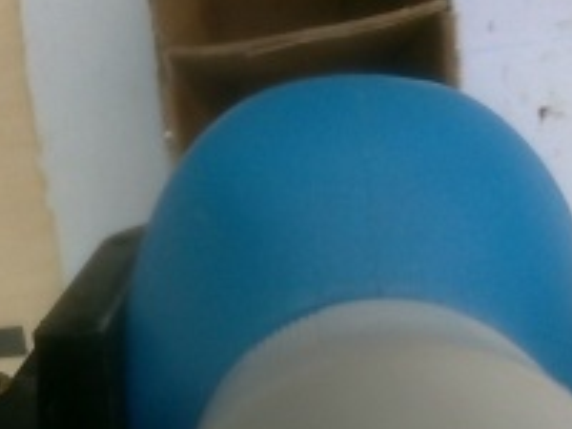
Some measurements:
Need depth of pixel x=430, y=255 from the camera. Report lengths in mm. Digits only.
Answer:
70
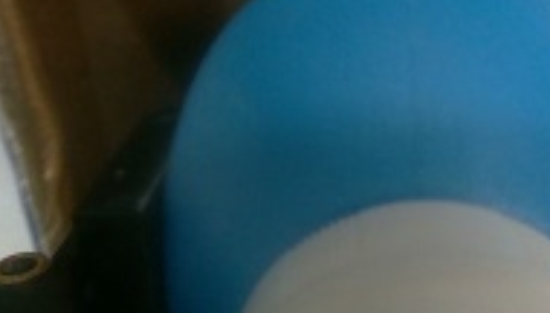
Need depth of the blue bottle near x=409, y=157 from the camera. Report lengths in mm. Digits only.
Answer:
68
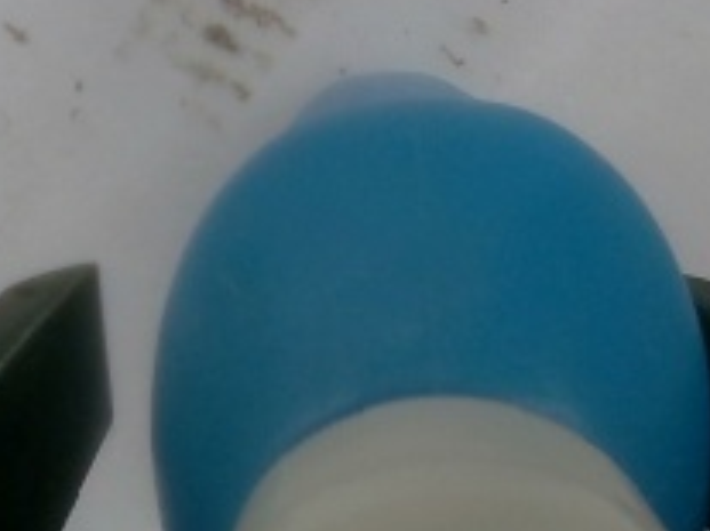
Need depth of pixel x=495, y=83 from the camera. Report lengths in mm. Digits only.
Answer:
213
